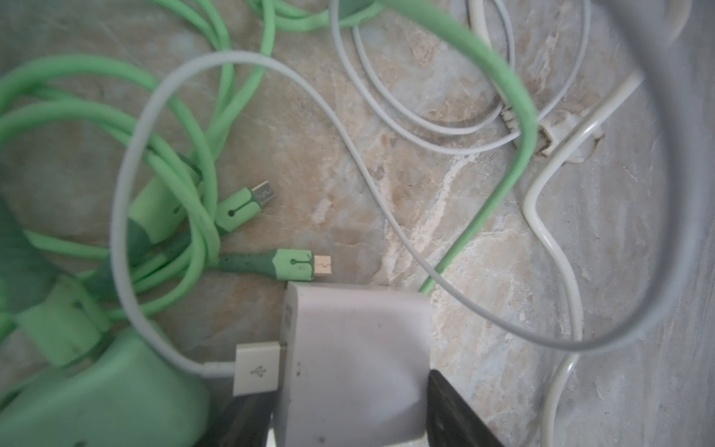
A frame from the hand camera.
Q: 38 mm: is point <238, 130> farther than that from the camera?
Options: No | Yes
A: Yes
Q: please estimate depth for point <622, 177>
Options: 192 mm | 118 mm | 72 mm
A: 192 mm
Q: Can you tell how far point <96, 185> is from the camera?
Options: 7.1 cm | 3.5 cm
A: 7.1 cm
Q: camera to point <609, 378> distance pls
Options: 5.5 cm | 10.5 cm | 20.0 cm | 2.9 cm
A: 20.0 cm
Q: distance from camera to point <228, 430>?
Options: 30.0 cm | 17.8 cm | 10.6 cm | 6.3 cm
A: 6.3 cm
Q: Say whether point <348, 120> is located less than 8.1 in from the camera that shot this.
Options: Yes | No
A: Yes
